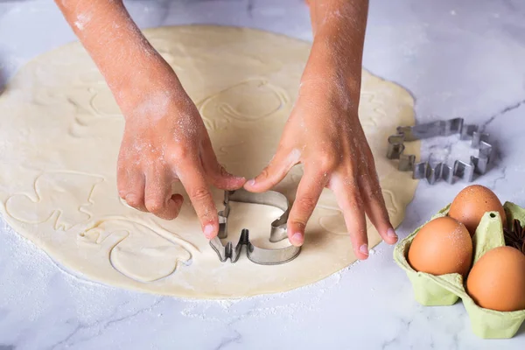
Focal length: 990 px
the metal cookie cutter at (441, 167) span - 86 millimeters
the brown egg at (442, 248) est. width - 44 millimeters
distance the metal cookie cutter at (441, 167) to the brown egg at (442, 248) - 163 millimeters
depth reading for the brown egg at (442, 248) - 659 millimeters
